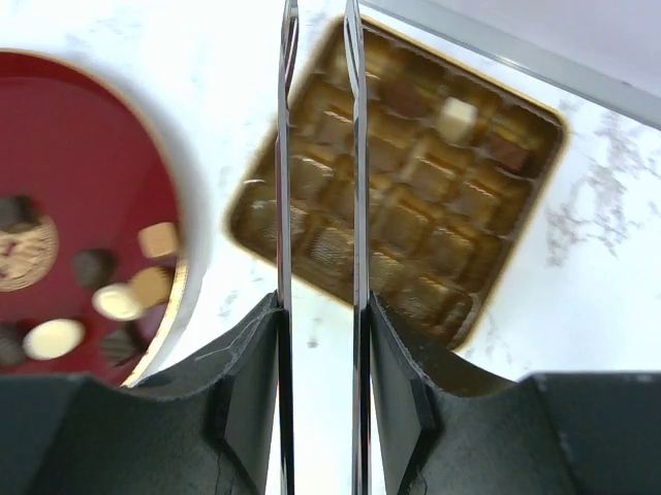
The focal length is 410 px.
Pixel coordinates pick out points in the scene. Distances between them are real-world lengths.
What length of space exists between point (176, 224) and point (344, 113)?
157 millimetres

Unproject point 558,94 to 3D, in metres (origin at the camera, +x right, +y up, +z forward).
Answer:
(0.187, 0.125, 0.325)

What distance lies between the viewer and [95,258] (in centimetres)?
30.4

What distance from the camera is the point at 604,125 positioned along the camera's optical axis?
0.323 m

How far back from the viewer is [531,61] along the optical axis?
334 mm

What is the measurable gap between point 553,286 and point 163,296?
0.300m

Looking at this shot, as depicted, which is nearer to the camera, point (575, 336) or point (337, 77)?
point (337, 77)

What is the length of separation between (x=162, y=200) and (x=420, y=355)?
0.930 ft

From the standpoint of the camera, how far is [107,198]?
0.323 meters

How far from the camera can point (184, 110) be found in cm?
33.0

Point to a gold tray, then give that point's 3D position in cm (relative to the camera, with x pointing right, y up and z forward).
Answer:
(413, 257), at (6.5, -0.7, 31.0)

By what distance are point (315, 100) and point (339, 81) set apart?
0.069ft

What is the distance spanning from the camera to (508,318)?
0.315 m

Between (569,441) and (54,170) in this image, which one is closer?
(569,441)

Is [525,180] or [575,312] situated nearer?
[525,180]

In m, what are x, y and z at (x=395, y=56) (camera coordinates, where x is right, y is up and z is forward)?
(0.047, 0.136, 0.283)

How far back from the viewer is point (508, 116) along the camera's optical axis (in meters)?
0.282

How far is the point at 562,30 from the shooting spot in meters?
0.325
